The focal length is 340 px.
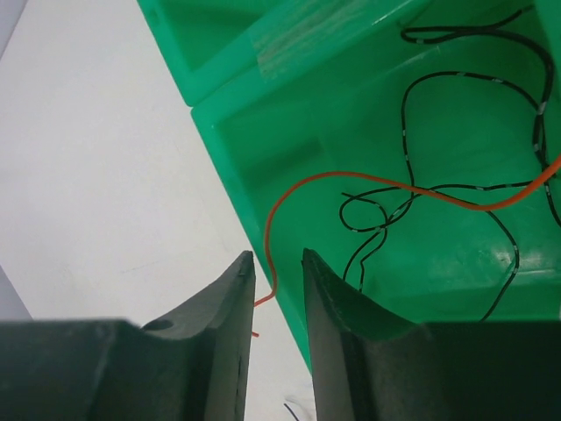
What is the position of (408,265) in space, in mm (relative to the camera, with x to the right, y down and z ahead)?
(70, 28, 189)

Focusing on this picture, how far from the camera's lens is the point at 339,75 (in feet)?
0.444

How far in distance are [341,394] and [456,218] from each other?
13.2 centimetres

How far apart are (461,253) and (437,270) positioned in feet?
0.053

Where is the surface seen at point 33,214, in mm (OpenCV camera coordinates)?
(-333, -1, 455)

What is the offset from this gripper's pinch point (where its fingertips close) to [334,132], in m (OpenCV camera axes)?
(0.029, -0.062, 0.032)

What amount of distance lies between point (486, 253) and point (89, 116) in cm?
32.2

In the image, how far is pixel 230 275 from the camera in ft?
0.362

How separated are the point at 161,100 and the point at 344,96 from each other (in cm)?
14.4

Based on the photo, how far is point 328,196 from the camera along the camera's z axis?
18.1 centimetres

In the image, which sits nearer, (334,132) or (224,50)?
(224,50)

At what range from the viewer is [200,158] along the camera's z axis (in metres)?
0.250

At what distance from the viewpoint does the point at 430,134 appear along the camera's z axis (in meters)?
0.159

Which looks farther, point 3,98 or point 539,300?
point 3,98

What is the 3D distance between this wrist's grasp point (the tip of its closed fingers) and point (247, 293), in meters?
0.043

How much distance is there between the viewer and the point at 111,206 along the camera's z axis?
1.118 feet

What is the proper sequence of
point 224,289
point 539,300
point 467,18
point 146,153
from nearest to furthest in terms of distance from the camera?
point 224,289
point 467,18
point 539,300
point 146,153

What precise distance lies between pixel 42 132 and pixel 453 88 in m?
0.393

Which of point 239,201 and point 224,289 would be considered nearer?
point 224,289

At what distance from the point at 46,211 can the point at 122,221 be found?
0.167 meters

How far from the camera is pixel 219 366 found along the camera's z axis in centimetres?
6.2

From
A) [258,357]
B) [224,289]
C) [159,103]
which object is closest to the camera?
[224,289]

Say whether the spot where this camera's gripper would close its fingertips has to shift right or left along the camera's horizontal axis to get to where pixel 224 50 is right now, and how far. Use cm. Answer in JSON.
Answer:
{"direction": "left", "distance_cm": 1.8}

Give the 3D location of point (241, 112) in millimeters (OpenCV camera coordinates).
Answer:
(-15, -38, 126)

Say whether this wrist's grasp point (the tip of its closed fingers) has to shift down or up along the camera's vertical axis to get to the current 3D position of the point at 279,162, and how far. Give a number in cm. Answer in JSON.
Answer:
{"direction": "up", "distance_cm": 4.1}

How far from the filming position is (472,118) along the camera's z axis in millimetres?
147

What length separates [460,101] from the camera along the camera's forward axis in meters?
0.147
